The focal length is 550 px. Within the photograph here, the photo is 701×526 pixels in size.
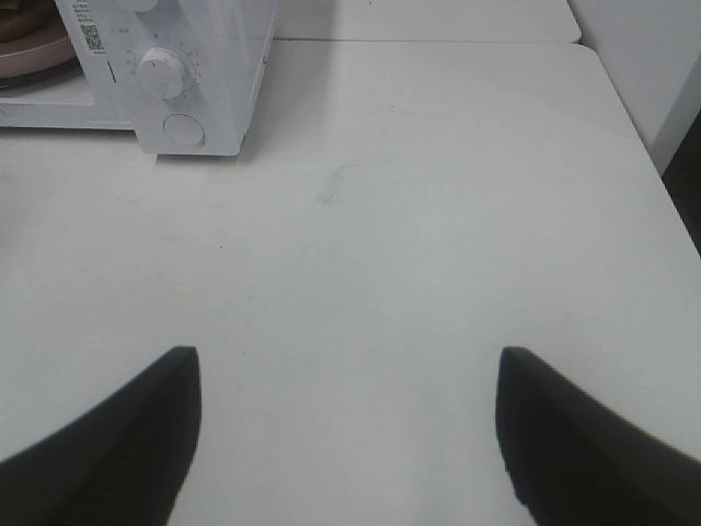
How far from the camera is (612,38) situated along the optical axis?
2.088ft

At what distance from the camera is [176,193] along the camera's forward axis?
0.509 meters

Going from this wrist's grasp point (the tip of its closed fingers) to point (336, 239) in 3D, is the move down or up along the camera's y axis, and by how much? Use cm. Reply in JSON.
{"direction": "up", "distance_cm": 3.4}

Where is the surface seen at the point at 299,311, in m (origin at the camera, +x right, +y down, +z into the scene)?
(-0.040, 0.053, 0.419)

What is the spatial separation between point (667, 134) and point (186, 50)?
17.82 inches

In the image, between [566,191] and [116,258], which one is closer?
[116,258]

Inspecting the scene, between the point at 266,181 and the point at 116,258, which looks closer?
the point at 116,258

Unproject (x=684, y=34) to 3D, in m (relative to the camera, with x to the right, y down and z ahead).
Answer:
(0.302, -0.188, 0.501)

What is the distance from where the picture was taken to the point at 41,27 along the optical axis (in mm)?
598

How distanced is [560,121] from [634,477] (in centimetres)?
56.5

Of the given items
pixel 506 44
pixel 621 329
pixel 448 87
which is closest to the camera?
pixel 621 329

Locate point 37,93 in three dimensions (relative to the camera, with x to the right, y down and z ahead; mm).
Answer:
(-305, -144, 537)

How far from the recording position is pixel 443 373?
0.384 meters

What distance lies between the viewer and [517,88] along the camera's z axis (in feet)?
2.043

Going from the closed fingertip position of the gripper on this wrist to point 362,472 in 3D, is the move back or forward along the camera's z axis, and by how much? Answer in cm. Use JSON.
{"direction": "forward", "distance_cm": 21.8}

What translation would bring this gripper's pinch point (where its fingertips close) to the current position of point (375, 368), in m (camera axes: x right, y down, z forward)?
(0.017, 0.058, 0.266)

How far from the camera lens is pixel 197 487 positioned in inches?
13.17

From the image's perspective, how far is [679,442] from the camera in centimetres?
35.1

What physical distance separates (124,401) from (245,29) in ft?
1.630

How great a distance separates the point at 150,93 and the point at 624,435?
44.7cm

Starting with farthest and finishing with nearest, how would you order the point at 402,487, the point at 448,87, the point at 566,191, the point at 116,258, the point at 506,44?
the point at 506,44 → the point at 448,87 → the point at 566,191 → the point at 116,258 → the point at 402,487

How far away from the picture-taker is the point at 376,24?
0.722 m

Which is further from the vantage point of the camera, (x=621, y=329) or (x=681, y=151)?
(x=681, y=151)

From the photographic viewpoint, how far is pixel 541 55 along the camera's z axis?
0.671m

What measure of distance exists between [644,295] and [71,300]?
44.5 centimetres

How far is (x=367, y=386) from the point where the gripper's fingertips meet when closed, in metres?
0.266

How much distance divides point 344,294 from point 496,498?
176 mm
